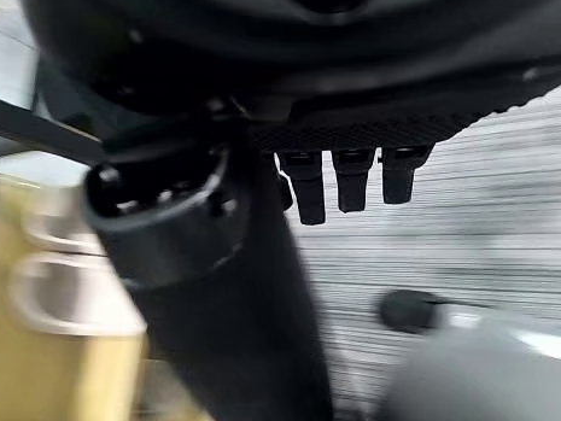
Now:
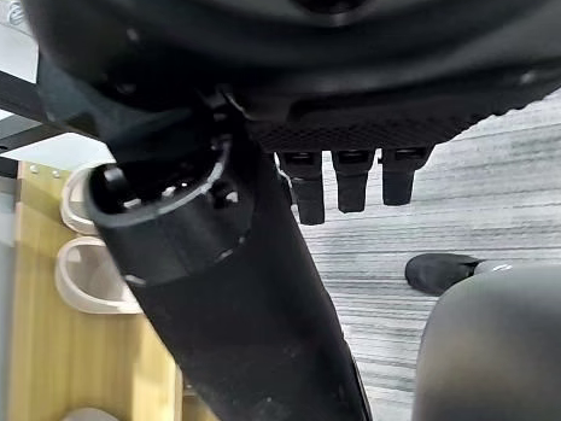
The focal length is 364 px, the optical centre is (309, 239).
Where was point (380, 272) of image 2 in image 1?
[348, 304]
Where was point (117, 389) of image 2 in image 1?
[62, 414]
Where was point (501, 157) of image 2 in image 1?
[470, 200]
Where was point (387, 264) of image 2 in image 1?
[356, 297]
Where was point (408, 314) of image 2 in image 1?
[373, 349]
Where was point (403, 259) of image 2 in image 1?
[371, 294]
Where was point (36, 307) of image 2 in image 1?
out of view
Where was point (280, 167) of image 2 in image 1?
on the gripper
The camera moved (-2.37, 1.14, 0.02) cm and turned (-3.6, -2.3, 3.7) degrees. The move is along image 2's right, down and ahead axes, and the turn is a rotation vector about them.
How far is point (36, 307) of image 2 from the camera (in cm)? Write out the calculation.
In image 1: out of view, so can't triangulate
Depth by eye ≈ 51.8 cm
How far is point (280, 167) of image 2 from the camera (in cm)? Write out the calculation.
In image 1: it moves with the camera, so can't triangulate
Depth by eye ≈ 9.4 cm
